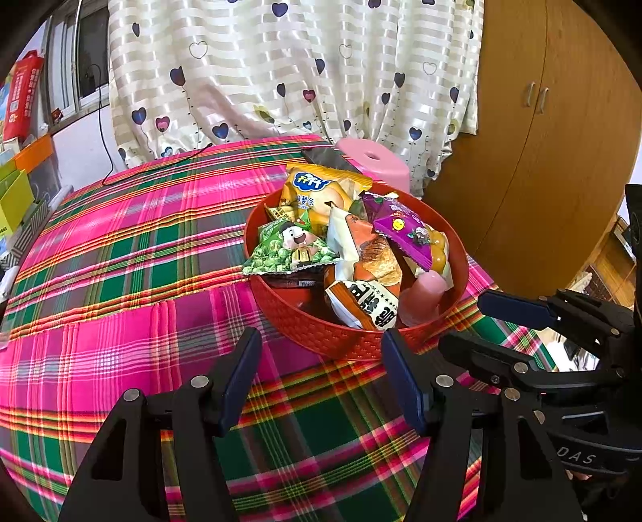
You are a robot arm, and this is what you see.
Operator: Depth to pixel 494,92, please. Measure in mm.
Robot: 543 mm
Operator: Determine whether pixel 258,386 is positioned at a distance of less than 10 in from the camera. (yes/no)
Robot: Yes
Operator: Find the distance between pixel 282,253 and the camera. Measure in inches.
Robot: 7.0 in
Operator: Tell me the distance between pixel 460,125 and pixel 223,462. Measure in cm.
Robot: 110.3 cm
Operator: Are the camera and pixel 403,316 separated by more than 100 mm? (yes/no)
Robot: Yes
